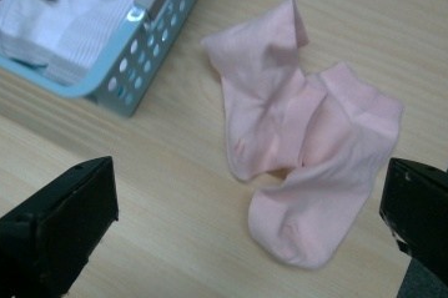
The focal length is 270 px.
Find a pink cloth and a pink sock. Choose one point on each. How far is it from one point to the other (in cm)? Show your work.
Pink cloth: pixel (312, 125), depth ~ 22.4 cm
Pink sock: pixel (303, 211), depth ~ 21.5 cm
Gap in the image plane ~ 7.0 cm
Depth gap = 22.4 - 21.5 = 0.9 cm
Total distance = sqrt(gap in the image plane**2 + depth gap**2) = sqrt(7.0**2 + 0.9**2) = 7.1 cm
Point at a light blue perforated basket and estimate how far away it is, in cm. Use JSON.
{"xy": [114, 85], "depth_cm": 18.4}
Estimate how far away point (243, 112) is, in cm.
22.9
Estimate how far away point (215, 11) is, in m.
0.25
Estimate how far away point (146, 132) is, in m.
0.23
